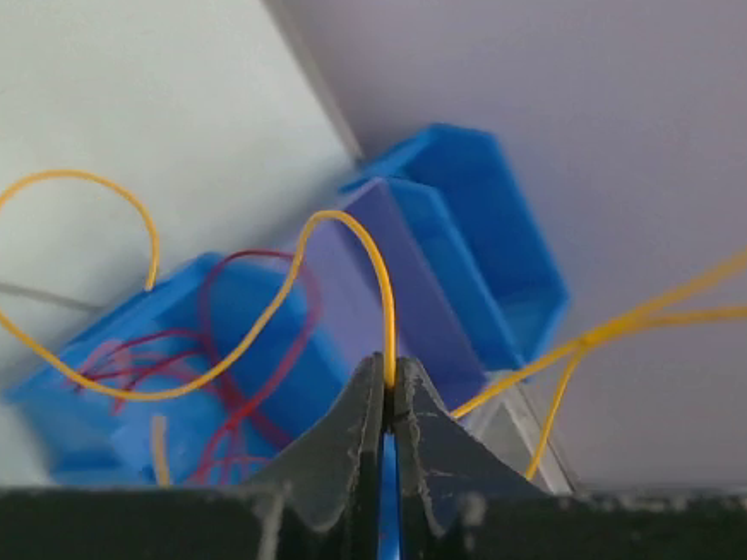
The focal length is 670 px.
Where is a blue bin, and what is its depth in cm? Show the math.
Location: (448, 175)
Endpoints: (403, 142), (552, 329)
Apparent span = sqrt((552 - 403)**2 + (329 - 142)**2) = 239 px
Actual span ~ 24.2 cm
Distance = focal length * actual span / apparent span = 670 * 24.2 / 239 = 67.8 cm
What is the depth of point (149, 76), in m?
0.507
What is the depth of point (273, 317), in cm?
45.3
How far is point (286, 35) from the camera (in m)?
0.637
